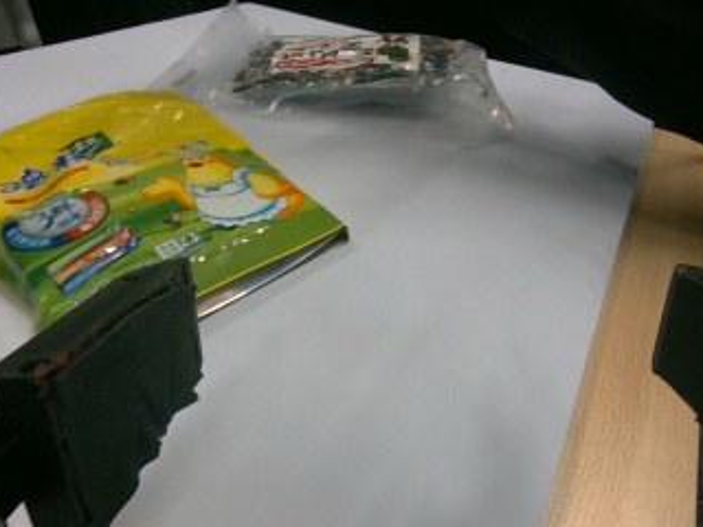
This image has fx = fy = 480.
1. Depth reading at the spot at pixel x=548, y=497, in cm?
14.9 cm
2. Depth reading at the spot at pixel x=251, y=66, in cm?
39.2 cm
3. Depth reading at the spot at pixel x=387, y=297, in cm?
21.5 cm
